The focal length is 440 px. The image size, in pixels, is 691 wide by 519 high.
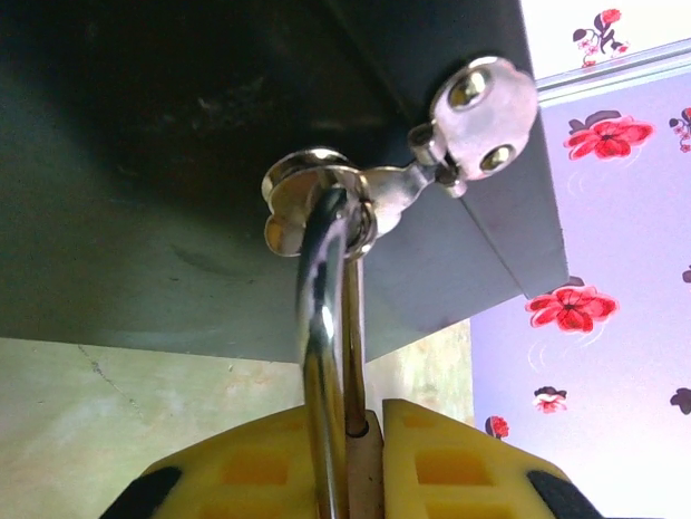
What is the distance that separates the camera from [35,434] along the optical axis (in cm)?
12.6

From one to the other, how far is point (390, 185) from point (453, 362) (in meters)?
0.500

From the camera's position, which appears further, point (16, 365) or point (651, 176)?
point (651, 176)

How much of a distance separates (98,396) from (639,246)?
701 mm

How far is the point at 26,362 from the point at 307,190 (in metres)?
0.113

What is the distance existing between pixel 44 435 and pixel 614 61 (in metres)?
0.831

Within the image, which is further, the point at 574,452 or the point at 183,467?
the point at 574,452

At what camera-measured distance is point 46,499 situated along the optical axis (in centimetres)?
12.7

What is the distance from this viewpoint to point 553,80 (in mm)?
718

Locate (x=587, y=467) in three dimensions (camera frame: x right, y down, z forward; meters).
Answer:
(0.327, 0.280, 0.585)

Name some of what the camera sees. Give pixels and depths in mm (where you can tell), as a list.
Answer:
- painted box (156, 160)
- padlock (321, 327): 49 mm

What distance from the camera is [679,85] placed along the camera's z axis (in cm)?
65.4

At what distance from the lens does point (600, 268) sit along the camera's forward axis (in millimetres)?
642

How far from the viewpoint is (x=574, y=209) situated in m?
0.680

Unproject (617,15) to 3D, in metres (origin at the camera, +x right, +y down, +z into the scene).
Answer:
(0.378, -0.338, 0.601)

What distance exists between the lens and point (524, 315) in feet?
2.205

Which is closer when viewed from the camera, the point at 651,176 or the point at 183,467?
the point at 183,467

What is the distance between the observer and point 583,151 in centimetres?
69.6
